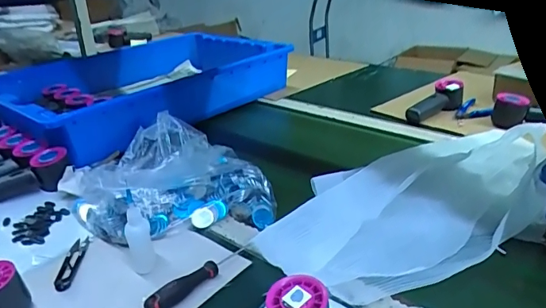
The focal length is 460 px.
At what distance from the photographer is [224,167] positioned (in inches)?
27.36

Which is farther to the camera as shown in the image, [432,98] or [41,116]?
[432,98]

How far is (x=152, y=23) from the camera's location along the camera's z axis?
1874 mm

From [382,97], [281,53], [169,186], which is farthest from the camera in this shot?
[382,97]

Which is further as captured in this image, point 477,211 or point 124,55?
point 124,55

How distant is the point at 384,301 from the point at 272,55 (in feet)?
2.430

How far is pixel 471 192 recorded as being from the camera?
60.6 centimetres

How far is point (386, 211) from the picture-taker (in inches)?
22.51

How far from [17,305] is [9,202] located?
0.909ft

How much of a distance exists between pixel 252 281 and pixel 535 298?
309mm

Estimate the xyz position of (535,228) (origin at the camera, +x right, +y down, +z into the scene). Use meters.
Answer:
(0.333, 0.094, 0.579)

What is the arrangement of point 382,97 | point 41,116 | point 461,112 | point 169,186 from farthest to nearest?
point 382,97, point 461,112, point 41,116, point 169,186

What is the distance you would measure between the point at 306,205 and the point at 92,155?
473 mm

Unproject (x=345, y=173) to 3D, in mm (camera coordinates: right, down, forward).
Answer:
(104, 28, 650)

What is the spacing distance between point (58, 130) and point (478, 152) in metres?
0.666

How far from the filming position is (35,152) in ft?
2.501

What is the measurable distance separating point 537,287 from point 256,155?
1.684 feet

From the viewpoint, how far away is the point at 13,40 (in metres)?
1.729

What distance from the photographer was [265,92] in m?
1.125

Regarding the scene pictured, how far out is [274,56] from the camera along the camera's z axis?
110.0 cm

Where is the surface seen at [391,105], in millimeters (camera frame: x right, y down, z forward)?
(262, -108, 1006)

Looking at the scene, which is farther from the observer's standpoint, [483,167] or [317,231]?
[483,167]

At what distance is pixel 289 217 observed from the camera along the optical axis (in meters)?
0.582
